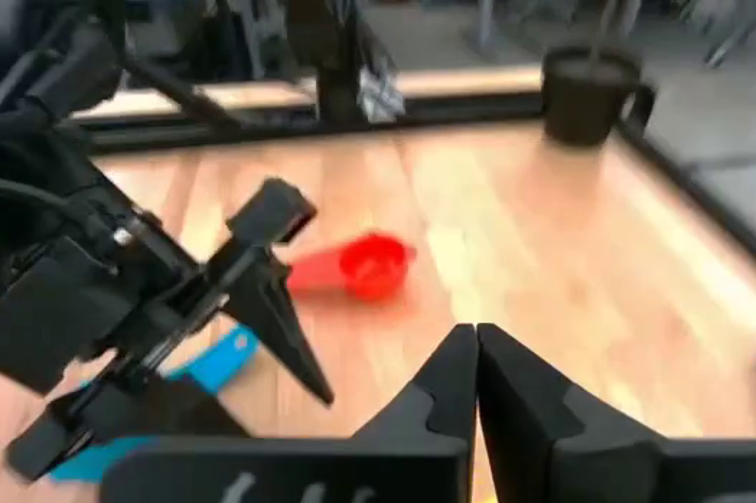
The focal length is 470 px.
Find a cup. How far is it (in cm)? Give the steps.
Location: (590, 88)
Edges: (599, 54), (599, 144)
Apparent span = 144 - 54 = 90 px
Actual span ≈ 10.5 cm
Depth = focal length · actual span / apparent span = 470 · 10.5 / 90 = 54.8 cm
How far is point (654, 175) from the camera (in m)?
0.545
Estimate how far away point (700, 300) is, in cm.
40.0
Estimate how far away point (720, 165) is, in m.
2.178
